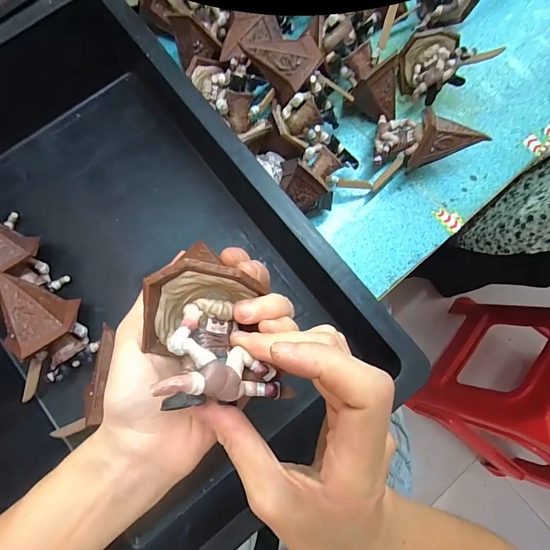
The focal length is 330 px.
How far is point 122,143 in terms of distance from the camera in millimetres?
366

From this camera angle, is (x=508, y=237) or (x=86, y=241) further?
(x=508, y=237)

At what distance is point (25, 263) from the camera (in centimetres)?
31.7

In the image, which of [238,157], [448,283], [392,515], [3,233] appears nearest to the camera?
[392,515]

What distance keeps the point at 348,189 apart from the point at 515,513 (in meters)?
1.11

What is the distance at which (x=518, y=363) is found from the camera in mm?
999

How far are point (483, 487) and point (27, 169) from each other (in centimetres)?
126.0

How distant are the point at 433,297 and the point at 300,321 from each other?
2.777ft

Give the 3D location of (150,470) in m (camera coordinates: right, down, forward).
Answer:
(-0.062, 0.097, 0.164)

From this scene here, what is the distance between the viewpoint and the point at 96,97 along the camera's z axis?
37.3 centimetres

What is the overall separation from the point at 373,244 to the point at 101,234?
0.937ft

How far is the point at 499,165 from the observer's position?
0.37 metres

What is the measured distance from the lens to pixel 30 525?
16.3 centimetres

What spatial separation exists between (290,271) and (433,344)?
84.7 cm

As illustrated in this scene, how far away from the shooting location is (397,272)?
13.82 inches

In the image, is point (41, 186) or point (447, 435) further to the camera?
point (447, 435)

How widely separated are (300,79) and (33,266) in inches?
12.41

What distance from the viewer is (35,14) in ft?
0.95

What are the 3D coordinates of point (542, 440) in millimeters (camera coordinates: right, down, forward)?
(488, 301, 603)

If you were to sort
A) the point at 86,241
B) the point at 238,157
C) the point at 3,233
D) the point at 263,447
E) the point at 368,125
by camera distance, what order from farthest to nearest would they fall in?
the point at 368,125 > the point at 86,241 > the point at 3,233 > the point at 238,157 > the point at 263,447

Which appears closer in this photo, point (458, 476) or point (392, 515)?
point (392, 515)

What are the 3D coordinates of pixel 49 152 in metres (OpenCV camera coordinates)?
(-0.246, -0.134, 0.361)

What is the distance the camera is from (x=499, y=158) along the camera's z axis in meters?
0.37
